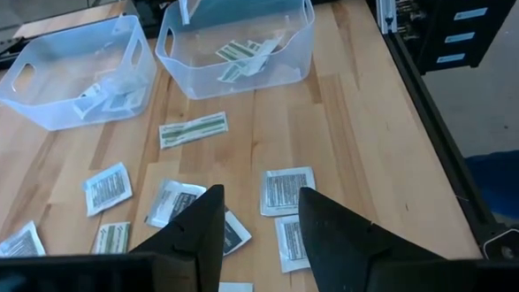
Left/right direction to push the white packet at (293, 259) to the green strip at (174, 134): left.
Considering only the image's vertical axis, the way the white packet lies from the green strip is down.
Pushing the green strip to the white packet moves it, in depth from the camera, closer
